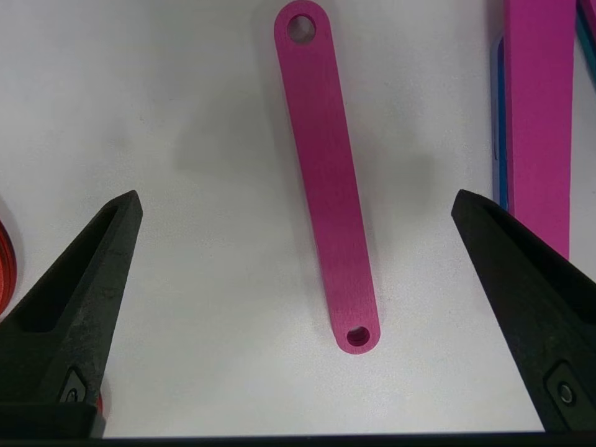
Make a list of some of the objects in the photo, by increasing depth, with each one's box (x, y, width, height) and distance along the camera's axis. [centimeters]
- magenta flat bar: [504, 0, 72, 258]; 12.3 cm
- red curved piece: [274, 0, 106, 354]; 12.6 cm

